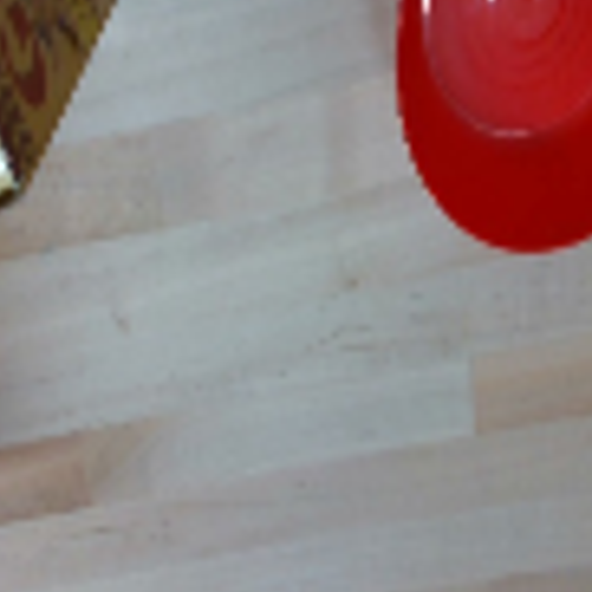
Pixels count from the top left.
Q: How much distance separates the camera from the bowl? Tell me briefly. It may not be in the frame, in which case answer not visible.
A: Estimated at 34 cm.
Q: At what distance from the camera does pixel 74,380 appear? Answer in a sentence.
A: Pixel 74,380 sits about 39 cm away.
Q: Looking at this photo, what's the depth of pixel 335,165? Tell me briefly.
A: 35 cm or so.
